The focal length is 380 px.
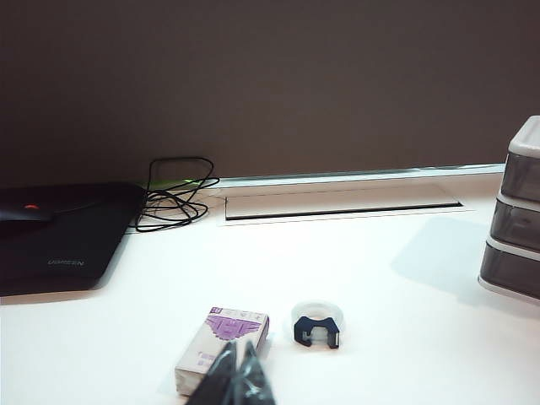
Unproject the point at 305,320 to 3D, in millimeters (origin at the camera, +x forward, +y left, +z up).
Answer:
(343, -26, -104)

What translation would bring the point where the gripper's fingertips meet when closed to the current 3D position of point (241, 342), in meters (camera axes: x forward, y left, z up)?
(0.210, 0.019, -0.072)

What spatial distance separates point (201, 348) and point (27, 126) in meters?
0.504

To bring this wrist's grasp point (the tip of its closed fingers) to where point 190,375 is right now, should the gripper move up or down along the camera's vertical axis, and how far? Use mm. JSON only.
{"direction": "down", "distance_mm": 88}

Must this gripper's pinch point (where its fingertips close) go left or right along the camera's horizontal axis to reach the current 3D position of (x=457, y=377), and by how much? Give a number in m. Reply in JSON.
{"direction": "right", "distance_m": 0.153}

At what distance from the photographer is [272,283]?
1.386 feet

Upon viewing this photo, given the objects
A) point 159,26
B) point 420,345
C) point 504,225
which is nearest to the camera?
point 420,345

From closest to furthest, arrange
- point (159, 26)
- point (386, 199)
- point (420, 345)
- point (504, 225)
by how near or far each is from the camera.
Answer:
point (420, 345)
point (504, 225)
point (159, 26)
point (386, 199)

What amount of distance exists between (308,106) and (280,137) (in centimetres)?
6.8

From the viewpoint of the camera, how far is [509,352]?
0.329 meters

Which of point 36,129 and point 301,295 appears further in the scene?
point 36,129

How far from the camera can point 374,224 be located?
54.9 centimetres

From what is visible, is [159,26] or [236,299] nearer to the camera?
[236,299]

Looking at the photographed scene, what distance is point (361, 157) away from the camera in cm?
68.5

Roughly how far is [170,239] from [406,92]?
444 mm

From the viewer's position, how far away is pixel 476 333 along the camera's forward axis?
1.147ft

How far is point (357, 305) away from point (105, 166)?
0.475 meters

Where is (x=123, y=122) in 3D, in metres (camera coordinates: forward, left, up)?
(0.612, 0.244, 0.129)

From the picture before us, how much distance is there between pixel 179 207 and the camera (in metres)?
0.610

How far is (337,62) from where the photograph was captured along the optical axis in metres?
0.603

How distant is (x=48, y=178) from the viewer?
641 millimetres

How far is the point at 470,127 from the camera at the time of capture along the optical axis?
68.1 centimetres

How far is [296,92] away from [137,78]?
245 millimetres

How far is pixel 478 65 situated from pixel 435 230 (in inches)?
11.91

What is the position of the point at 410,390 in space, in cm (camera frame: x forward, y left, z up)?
(29.5, -10.2, -14.3)

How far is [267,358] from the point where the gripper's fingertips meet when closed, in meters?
0.249

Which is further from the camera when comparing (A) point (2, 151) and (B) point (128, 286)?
(A) point (2, 151)
